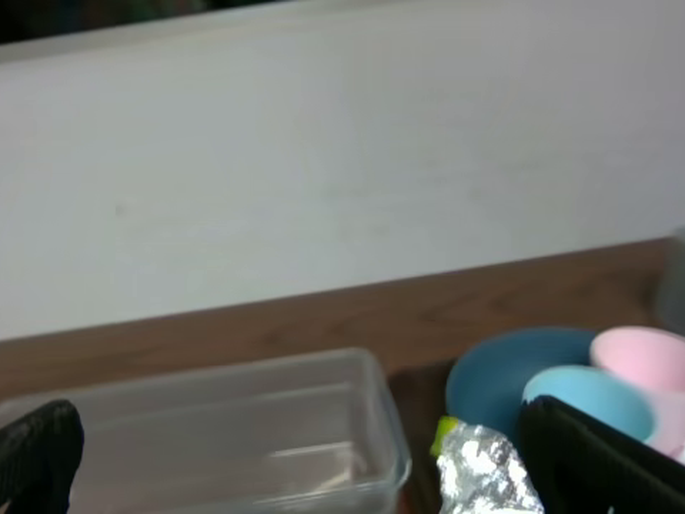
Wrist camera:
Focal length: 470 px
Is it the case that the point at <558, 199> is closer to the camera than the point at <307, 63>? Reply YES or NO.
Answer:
NO
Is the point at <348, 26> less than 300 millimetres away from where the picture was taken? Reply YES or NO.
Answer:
NO
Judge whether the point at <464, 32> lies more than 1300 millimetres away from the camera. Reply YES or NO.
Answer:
NO
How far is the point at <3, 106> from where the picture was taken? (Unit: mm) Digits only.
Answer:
502
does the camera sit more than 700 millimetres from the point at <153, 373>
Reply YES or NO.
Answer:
NO
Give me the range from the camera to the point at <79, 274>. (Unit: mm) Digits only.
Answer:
600
